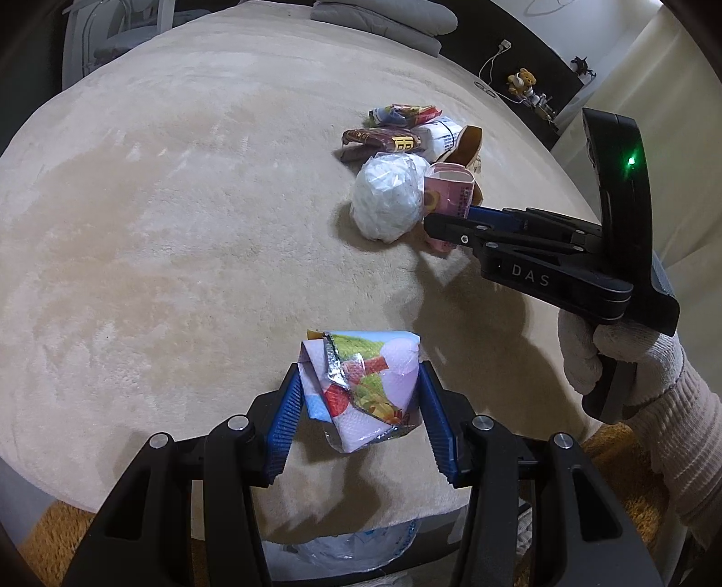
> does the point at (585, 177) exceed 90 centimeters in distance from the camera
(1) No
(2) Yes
(2)
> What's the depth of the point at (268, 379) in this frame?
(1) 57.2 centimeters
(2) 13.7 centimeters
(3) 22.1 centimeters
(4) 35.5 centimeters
(2)
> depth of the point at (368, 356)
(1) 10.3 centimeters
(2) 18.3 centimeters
(1)
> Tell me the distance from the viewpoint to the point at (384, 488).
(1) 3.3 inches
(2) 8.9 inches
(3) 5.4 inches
(3)
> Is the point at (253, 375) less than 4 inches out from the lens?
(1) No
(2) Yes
(1)
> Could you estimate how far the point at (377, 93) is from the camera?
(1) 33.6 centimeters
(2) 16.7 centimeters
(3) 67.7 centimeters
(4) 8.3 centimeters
(1)
